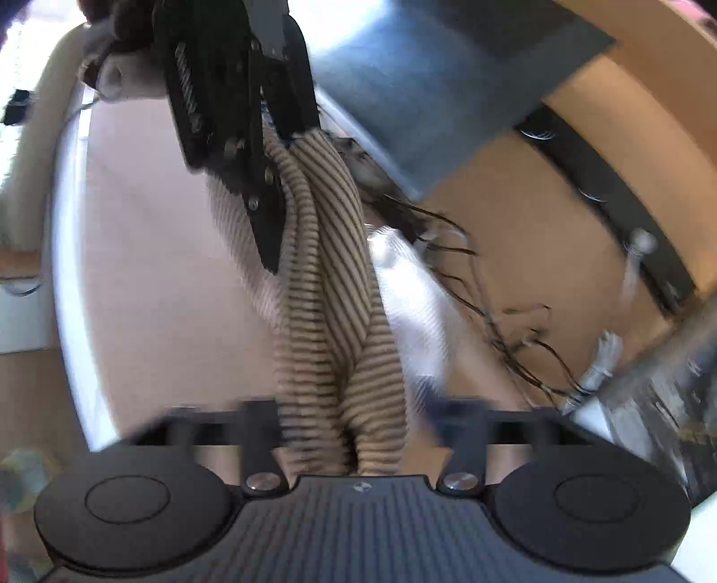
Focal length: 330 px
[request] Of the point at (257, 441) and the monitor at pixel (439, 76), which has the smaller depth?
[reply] Pretty sure it's the point at (257, 441).
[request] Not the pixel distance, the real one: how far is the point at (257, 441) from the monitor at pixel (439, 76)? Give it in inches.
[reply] Roughly 19.2 in in a straight line.
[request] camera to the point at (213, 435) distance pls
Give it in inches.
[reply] The camera is 2.8 in from the point at (213, 435).
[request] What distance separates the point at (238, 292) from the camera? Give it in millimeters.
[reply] 226 mm from the camera.
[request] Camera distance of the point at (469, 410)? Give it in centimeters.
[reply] Approximately 8.5 cm.
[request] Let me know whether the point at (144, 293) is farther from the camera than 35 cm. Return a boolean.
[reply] false
